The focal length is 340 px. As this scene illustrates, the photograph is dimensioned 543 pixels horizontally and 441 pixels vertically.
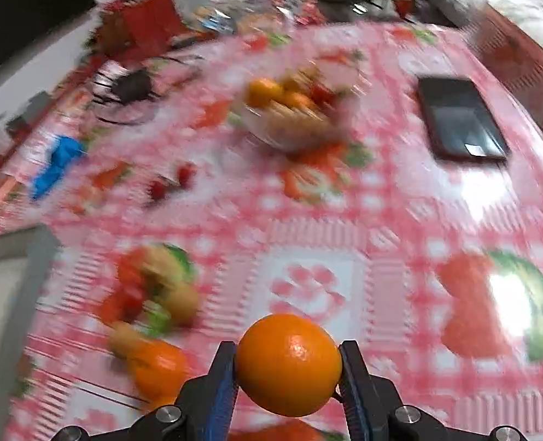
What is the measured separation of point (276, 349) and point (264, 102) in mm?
264

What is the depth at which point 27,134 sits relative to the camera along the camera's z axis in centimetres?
152.5

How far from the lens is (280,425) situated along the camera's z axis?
156mm

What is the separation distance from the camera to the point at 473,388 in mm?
142

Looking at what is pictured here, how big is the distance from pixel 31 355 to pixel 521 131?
0.512 m

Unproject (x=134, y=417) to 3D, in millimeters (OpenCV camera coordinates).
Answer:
(-89, 120, 174)

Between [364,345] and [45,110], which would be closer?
[364,345]

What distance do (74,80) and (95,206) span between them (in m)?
2.190

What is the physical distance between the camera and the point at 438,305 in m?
0.180

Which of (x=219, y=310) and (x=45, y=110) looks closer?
(x=219, y=310)

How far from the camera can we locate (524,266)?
0.180 meters

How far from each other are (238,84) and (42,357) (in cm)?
40.3

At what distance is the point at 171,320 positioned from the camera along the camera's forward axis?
21.6cm

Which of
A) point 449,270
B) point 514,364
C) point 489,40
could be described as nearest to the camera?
point 514,364

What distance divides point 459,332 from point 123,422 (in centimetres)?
21.5

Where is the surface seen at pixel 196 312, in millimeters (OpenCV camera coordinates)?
(-48, 58, 204)

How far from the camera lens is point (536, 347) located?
0.471ft

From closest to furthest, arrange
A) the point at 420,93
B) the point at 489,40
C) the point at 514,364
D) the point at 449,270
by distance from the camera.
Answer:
1. the point at 514,364
2. the point at 449,270
3. the point at 420,93
4. the point at 489,40

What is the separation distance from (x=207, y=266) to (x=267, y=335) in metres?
0.146

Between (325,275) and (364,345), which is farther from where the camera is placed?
(325,275)

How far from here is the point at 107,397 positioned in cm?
18.6

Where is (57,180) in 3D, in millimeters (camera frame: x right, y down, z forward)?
(-299, -65, 405)

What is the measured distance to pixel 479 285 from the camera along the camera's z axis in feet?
0.596
